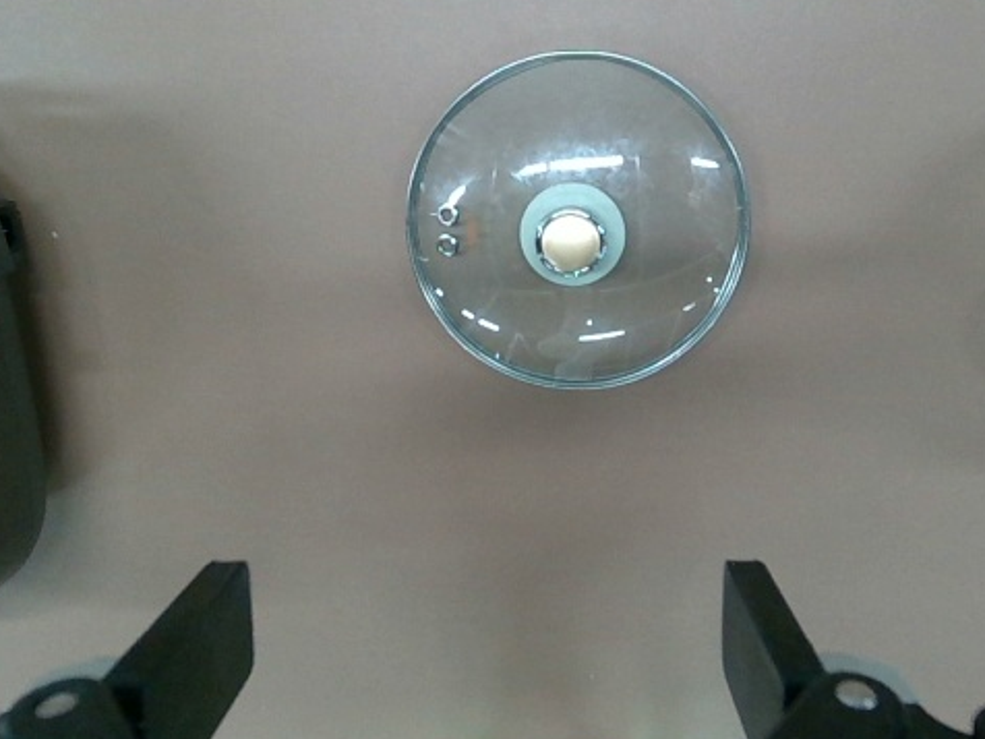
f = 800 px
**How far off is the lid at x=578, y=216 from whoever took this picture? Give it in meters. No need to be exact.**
0.53 meters

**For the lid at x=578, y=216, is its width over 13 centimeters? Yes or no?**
yes

